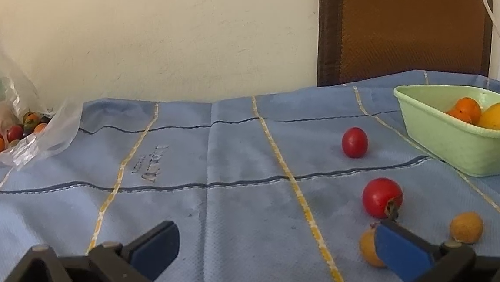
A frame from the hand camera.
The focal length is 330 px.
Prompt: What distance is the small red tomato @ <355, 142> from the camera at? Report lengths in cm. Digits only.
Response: 31

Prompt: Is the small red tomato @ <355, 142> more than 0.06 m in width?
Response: No.

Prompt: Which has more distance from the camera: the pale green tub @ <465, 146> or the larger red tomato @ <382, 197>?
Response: pale green tub

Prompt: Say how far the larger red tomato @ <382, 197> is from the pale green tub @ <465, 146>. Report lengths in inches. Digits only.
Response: 5

